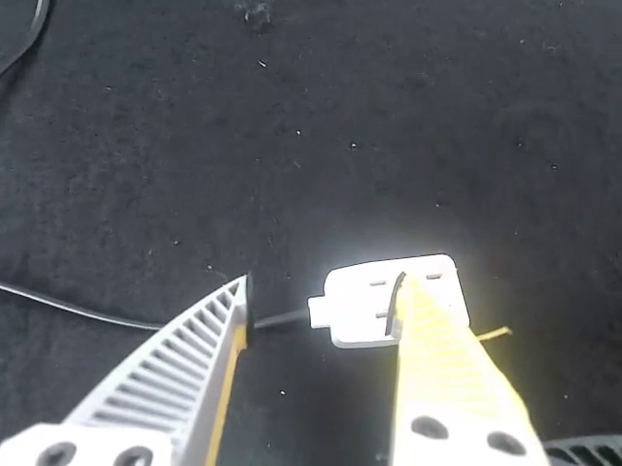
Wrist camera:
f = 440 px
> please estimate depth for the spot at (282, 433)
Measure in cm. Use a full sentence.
The spot at (282, 433) lies at roughly 15.6 centimetres from the camera.
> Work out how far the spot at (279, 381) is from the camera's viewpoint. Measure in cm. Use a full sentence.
The camera sees the spot at (279, 381) at a depth of 16.3 centimetres.
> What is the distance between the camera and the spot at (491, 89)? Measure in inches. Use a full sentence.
Seen from the camera, the spot at (491, 89) lies at a depth of 8.9 inches.
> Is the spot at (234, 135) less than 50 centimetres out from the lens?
Yes.
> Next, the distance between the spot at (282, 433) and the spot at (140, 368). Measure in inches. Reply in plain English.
Straight-line distance, the spot at (282, 433) to the spot at (140, 368): 3.3 inches.
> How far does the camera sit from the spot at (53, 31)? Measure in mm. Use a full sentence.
From the lens, the spot at (53, 31) is about 223 millimetres away.
